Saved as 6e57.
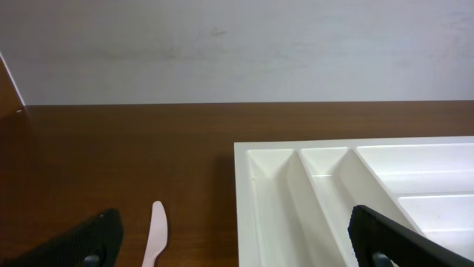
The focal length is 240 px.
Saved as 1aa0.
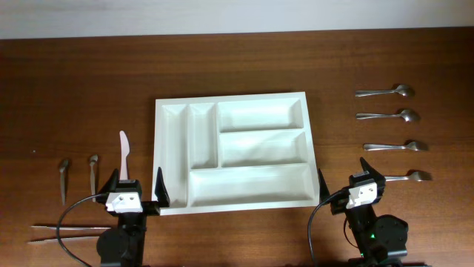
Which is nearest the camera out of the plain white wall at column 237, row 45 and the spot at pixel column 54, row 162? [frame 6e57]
the spot at pixel column 54, row 162
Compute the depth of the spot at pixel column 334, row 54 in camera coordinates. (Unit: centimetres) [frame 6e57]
56.1cm
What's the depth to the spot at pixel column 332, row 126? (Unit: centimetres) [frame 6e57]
50.7cm
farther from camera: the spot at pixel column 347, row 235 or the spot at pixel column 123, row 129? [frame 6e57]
the spot at pixel column 123, row 129
